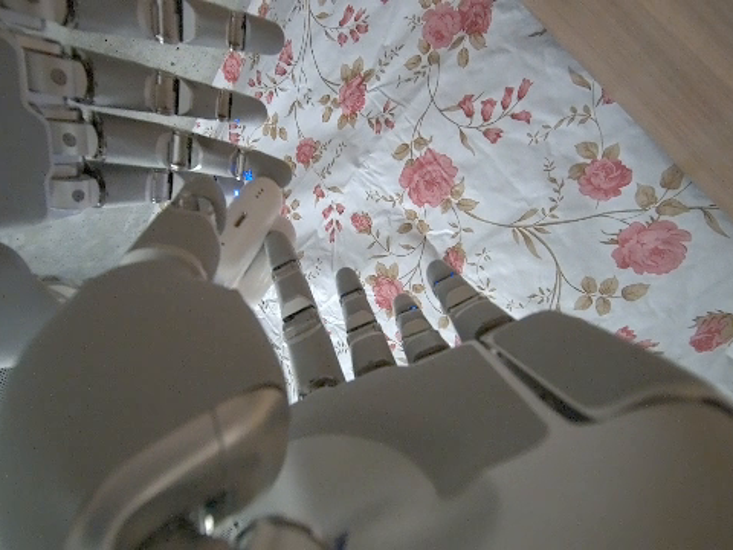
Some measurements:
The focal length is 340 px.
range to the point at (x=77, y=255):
39.7 inches.
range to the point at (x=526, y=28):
18.2 inches.
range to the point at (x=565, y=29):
15.4 inches.
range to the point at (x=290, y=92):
25.0 inches.
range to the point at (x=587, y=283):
18.0 inches.
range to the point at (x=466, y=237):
20.7 inches.
